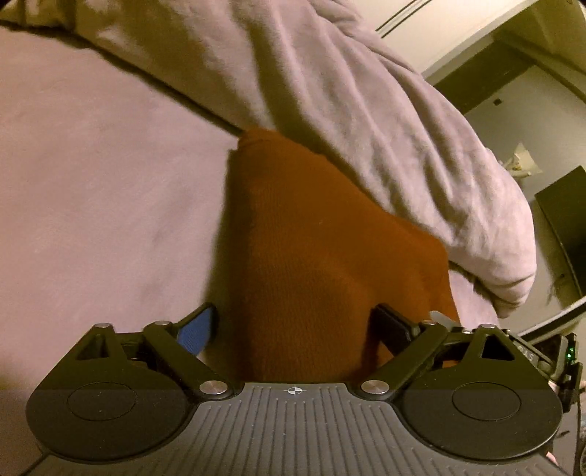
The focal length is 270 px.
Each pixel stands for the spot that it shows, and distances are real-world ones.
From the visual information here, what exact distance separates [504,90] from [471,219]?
2.918m

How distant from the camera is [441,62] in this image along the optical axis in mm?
1431

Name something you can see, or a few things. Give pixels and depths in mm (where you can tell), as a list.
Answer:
- purple bed sheet (92, 190): 117 mm
- rumpled lilac duvet (366, 110): 233 mm
- rust-orange knit garment (311, 256)

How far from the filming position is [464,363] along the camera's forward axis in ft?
0.202

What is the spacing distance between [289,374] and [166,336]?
53 millimetres

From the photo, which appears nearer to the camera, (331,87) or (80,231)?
(80,231)

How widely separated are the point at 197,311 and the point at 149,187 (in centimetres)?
8.0

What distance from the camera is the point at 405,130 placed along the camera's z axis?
26.4 centimetres

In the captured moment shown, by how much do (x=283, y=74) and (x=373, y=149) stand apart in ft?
0.362

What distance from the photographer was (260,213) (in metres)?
0.147

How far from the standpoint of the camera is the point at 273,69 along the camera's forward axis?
186mm

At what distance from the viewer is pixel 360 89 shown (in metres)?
0.230

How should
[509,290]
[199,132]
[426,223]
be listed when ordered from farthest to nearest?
1. [509,290]
2. [426,223]
3. [199,132]

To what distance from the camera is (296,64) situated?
0.191 metres

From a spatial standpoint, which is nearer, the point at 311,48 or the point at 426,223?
the point at 311,48

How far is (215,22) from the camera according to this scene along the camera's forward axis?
0.155 m

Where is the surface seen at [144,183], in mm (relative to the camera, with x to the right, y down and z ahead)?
(-88, -34, 142)

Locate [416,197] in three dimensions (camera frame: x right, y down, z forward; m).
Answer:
(0.144, -0.050, 0.291)
